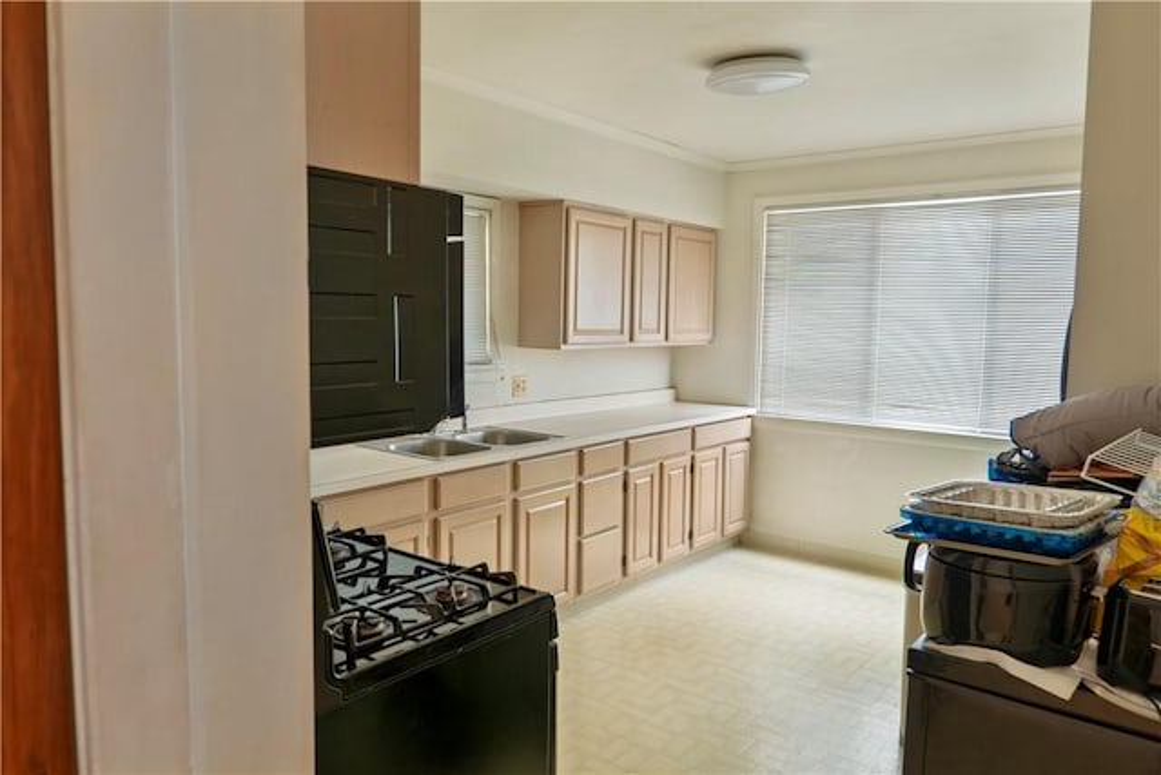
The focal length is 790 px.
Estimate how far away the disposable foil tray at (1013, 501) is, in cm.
126.8
